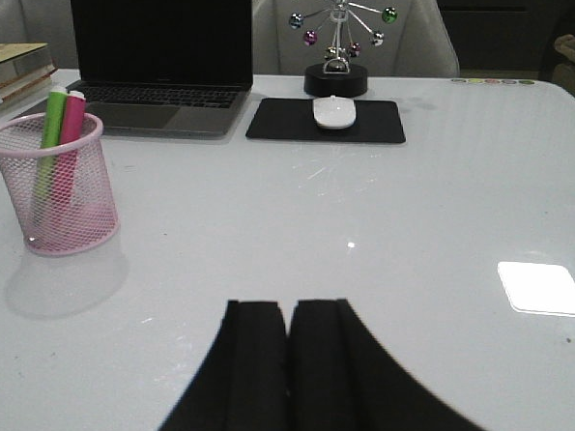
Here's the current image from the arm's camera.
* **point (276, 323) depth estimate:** 0.105 meters.
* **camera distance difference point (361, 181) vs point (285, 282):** 0.144 meters.
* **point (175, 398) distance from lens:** 0.290 meters.
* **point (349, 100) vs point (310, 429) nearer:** Point (310, 429).
